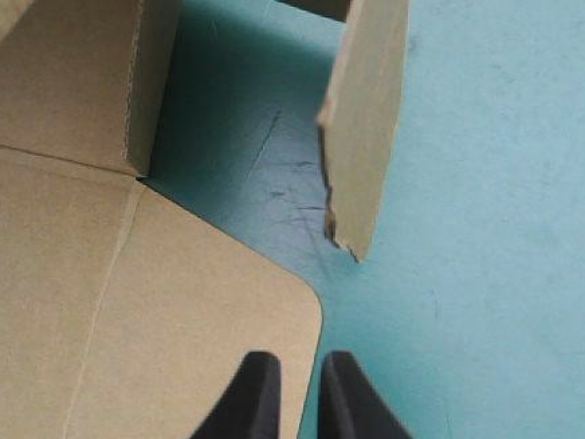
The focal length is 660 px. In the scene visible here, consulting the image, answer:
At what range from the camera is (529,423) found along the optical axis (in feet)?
0.911

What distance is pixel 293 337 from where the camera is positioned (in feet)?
0.959

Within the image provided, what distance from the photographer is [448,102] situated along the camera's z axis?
0.302 metres

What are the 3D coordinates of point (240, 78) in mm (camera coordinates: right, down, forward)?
(-24, -67, 313)

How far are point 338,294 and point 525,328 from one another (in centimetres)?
8.0

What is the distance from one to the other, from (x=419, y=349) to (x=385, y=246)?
1.85 inches

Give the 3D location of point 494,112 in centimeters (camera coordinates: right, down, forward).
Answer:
(9.1, -4.8, 30.0)

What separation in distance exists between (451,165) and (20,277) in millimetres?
203

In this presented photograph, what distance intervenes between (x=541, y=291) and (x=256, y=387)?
216 mm

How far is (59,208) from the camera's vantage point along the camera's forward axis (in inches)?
12.21

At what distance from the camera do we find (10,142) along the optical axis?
1.040ft

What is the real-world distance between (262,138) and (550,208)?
0.132 m

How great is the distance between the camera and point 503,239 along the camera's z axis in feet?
0.954

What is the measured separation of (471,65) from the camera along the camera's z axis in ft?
0.998

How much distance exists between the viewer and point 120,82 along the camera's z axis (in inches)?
12.49

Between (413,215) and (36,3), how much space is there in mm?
209

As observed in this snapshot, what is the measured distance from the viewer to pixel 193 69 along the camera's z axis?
31.6 cm

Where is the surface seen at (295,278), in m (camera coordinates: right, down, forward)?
(0.002, 0.026, 0.296)
